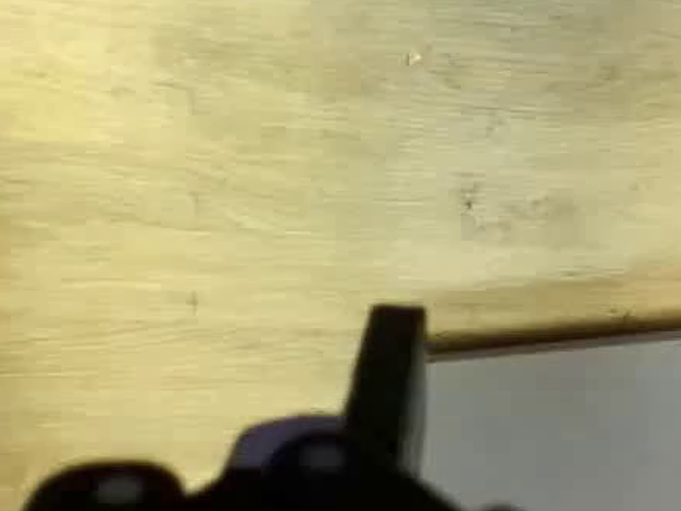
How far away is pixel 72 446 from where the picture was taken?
58.1cm

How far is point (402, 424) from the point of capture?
12.8cm

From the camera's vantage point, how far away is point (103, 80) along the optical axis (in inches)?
19.08

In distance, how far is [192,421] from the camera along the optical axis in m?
0.572

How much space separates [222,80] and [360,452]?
1.236 ft

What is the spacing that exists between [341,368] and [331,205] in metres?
0.088

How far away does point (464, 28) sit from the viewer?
461mm

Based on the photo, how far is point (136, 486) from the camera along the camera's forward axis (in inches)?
4.41

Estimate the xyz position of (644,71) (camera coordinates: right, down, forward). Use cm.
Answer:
(12.7, -7.7, 46.6)

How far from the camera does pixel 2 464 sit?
58.8cm

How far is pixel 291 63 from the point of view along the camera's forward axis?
1.557 ft

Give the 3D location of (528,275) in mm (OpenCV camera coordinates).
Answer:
(87, 9, 520)

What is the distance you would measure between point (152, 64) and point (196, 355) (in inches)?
5.71

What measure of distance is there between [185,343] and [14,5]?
6.64 inches

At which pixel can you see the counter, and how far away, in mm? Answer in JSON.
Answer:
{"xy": [113, 111], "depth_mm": 492}
